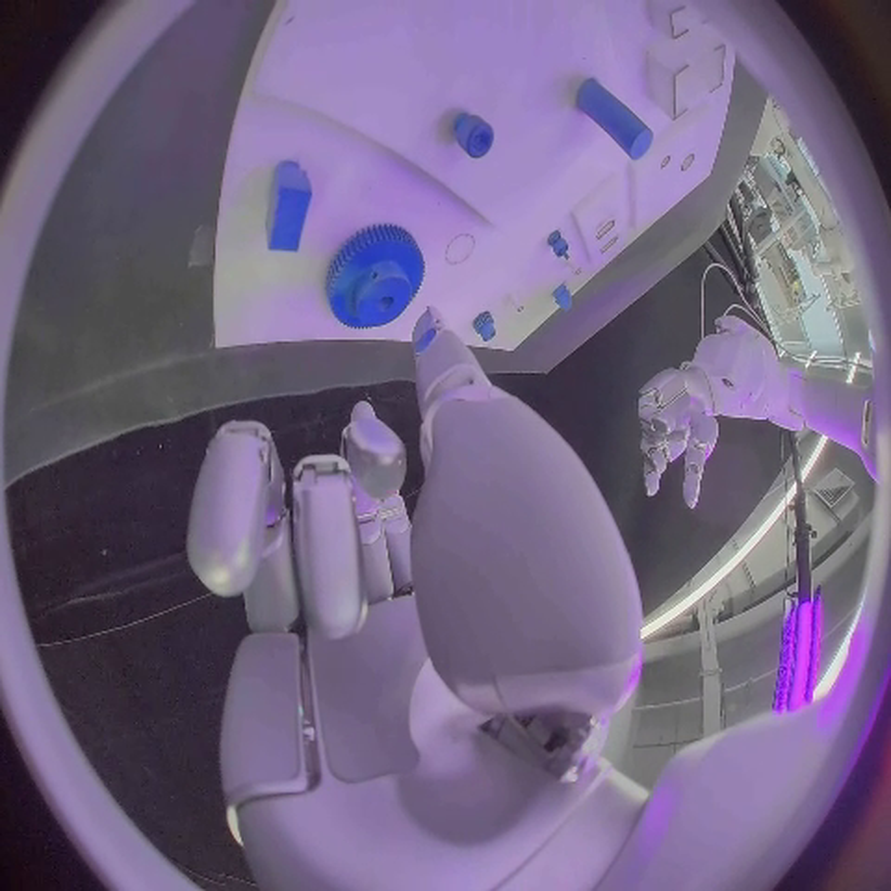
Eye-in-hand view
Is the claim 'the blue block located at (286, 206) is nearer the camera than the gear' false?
No.
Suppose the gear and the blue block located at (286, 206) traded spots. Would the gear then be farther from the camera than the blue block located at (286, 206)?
No.
